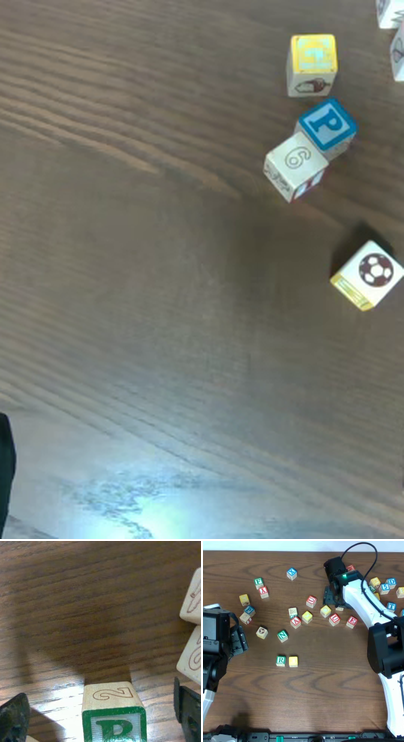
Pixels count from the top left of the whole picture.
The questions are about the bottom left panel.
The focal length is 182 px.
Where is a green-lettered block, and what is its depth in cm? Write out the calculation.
Location: (113, 703)
Edges: (81, 712), (145, 711)
Apparent span = sqrt((145 - 81)**2 + (712 - 711)**2) = 64 px
Real span ~ 3.0 cm
Distance from the camera = focal length * real span / apparent span = 182 * 3.0 / 64 = 8.5 cm
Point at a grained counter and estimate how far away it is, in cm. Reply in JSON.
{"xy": [33, 591], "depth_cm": 10.5}
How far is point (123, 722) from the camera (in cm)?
8.4
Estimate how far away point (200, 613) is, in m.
0.086
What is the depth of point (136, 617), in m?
0.109
